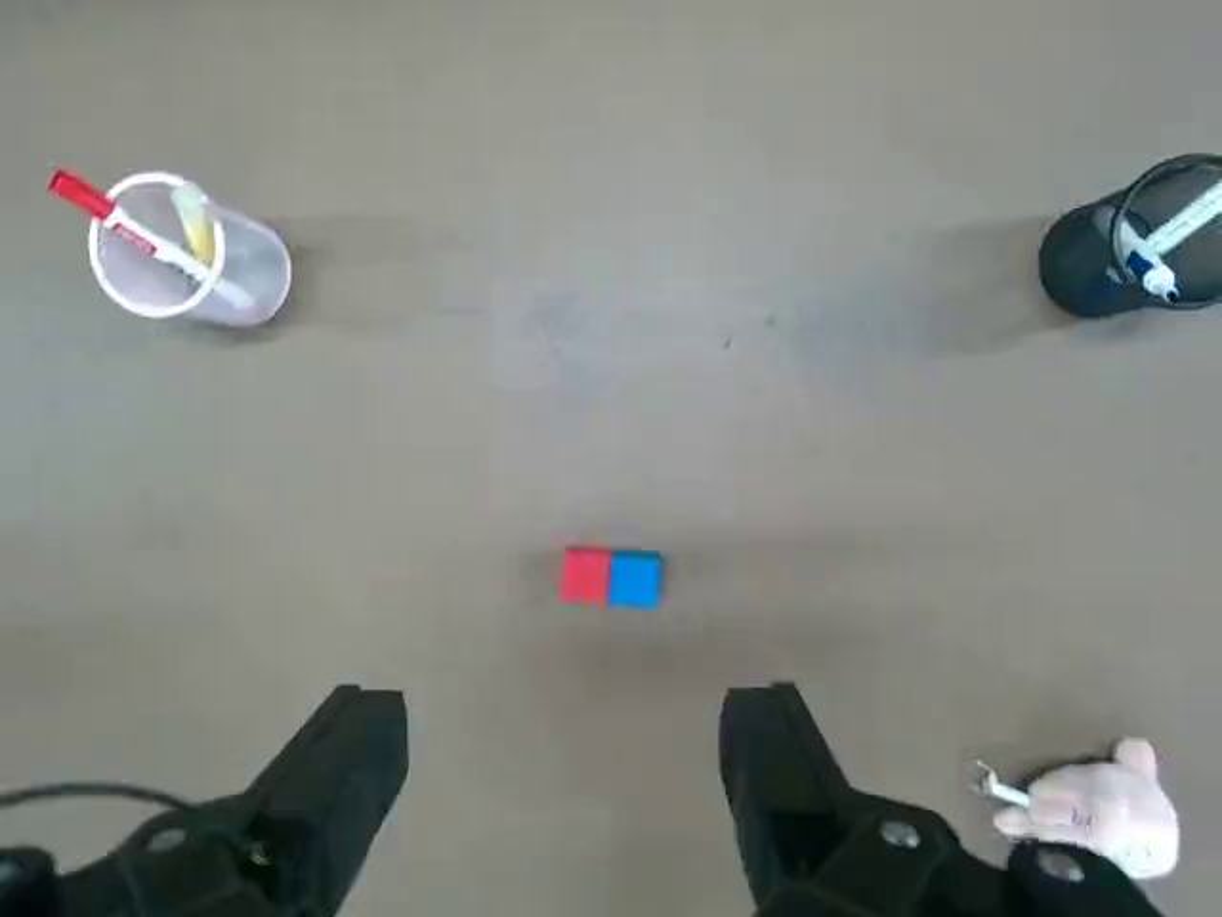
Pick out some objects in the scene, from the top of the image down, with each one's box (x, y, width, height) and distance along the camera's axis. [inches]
white mesh pen holder: [50, 170, 242, 157]; 19.8 in
red and white marker: [48, 170, 206, 138]; 18.3 in
yellow glue stick: [172, 183, 42, 83]; 18.9 in
red cube: [559, 548, 54, 58]; 21.0 in
blue cube: [607, 550, 57, 59]; 20.9 in
pink plush toy: [995, 739, 185, 142]; 19.7 in

